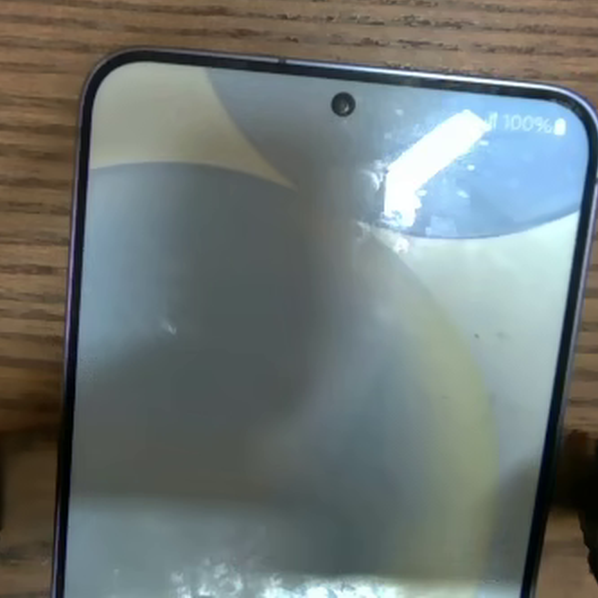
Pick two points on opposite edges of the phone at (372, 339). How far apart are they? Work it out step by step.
True size ~ 7.7 cm
Edges: (68, 320), (571, 352)
Size in the image = sqrt((571 - 68)**2 + (352 - 320)**2) = 504 px
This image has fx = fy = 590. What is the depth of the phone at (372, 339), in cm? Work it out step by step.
Depth = focal length * true size / size in the image = 590 * 7.7 / 504 = 9.0 cm
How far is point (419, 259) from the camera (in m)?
0.087
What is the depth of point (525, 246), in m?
0.086
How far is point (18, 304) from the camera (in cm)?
9.4
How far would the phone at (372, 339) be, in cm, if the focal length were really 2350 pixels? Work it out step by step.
Depth = focal length * true size / size in the image = 2350 * 7.7 / 504 = 35.9 cm
